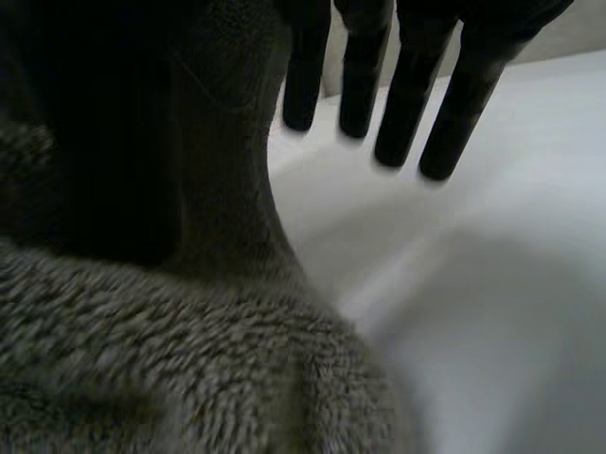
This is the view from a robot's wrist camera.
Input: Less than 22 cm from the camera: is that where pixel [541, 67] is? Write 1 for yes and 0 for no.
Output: 0
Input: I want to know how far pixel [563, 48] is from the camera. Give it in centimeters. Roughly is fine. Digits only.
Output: 54
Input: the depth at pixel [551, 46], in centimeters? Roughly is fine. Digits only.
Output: 54
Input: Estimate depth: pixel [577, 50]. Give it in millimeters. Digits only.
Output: 527
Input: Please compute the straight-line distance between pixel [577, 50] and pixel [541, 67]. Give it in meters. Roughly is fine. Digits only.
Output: 0.06
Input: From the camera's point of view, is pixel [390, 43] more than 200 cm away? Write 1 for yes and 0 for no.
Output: 0
